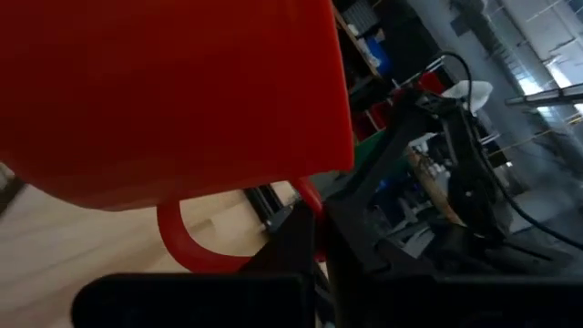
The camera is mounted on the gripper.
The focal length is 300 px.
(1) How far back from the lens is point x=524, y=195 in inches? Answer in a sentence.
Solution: That's 151.4 inches.
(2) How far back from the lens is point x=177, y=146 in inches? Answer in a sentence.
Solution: That's 3.1 inches.
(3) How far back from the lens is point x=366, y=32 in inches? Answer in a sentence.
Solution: That's 140.8 inches.
